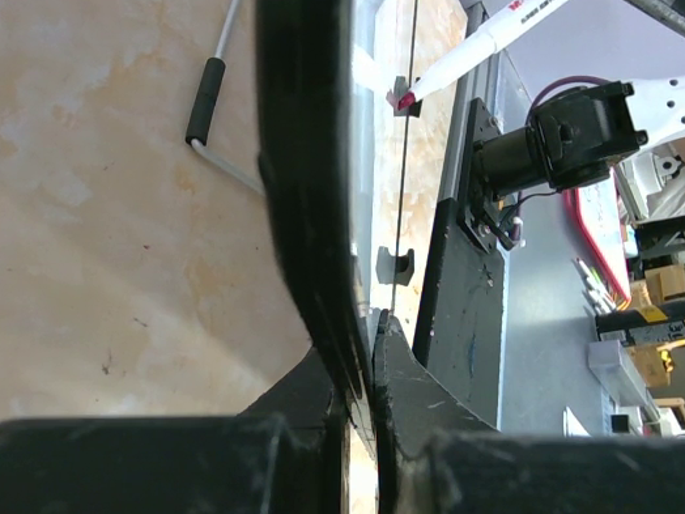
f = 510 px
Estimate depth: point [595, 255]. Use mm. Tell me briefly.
Its depth is about 851 mm.
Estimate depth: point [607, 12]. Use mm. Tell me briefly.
Its depth is about 693 mm.
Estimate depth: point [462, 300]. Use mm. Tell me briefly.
Its depth is about 444 mm.
